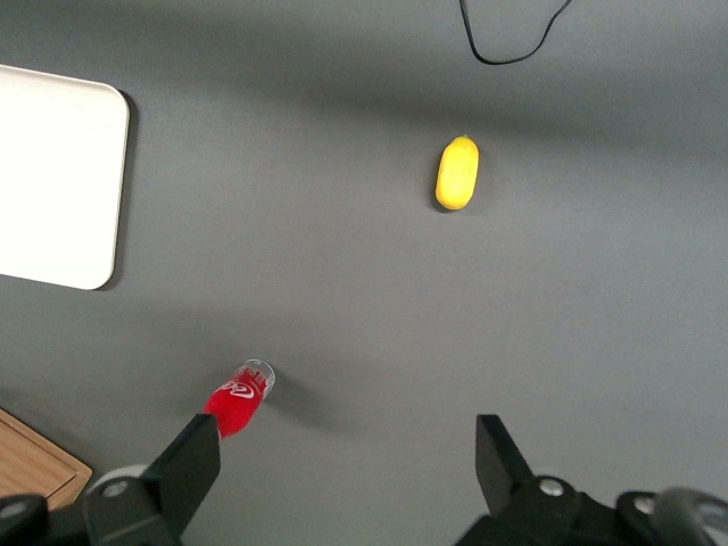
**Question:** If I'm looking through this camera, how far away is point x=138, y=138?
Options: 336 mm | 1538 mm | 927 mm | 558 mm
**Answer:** 558 mm

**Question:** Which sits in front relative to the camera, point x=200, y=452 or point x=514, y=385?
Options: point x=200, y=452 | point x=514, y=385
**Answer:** point x=200, y=452

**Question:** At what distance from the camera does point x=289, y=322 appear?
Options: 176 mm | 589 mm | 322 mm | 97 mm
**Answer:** 589 mm

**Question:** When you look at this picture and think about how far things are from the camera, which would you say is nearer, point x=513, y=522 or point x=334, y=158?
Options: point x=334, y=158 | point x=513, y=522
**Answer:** point x=513, y=522

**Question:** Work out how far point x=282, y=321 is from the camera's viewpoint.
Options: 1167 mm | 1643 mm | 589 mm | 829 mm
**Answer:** 589 mm

